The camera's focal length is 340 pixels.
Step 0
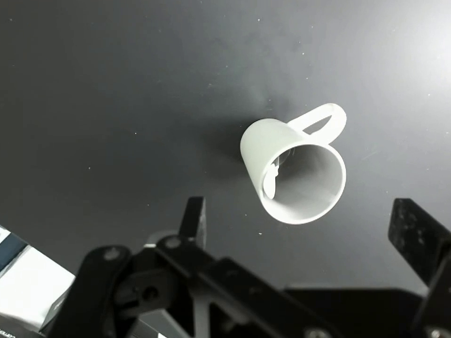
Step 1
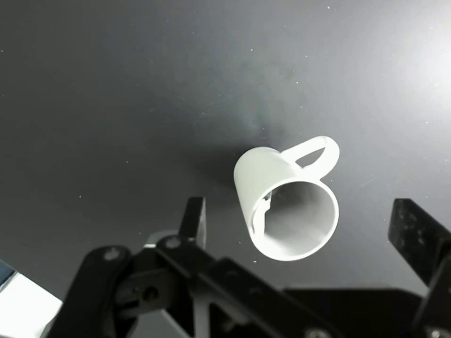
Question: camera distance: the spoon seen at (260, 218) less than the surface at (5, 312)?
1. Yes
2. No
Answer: 1

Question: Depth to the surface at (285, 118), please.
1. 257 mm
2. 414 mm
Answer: 2

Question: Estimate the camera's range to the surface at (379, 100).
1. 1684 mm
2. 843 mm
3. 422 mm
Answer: 3

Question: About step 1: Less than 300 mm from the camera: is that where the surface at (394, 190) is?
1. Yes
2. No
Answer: 2

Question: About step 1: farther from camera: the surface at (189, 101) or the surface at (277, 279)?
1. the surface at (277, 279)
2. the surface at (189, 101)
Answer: 1

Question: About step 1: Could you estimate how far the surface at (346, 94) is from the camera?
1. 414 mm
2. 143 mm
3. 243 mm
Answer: 1

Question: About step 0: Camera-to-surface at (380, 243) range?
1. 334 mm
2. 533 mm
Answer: 2

